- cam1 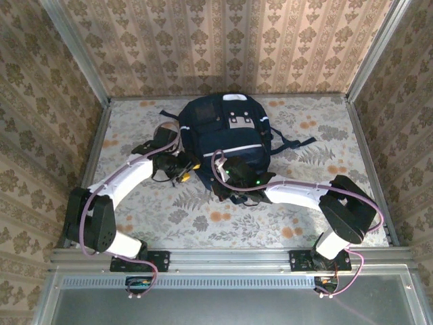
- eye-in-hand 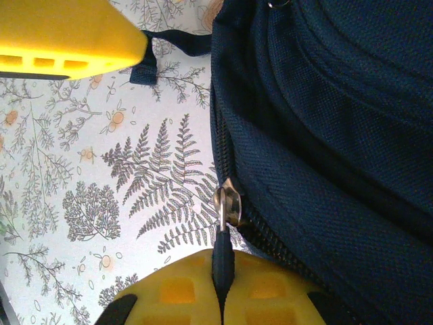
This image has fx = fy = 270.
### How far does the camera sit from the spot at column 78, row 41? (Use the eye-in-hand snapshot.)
10.5 centimetres

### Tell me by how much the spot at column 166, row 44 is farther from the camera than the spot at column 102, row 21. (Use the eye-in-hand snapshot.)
12.3 centimetres

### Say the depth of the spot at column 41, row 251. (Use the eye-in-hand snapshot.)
23.9 centimetres

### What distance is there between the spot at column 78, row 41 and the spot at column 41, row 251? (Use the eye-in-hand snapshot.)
21.5 centimetres

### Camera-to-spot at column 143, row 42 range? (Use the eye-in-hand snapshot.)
12.2 centimetres

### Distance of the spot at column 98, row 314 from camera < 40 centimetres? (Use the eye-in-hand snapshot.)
yes

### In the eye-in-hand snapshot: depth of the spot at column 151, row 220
20.0 centimetres

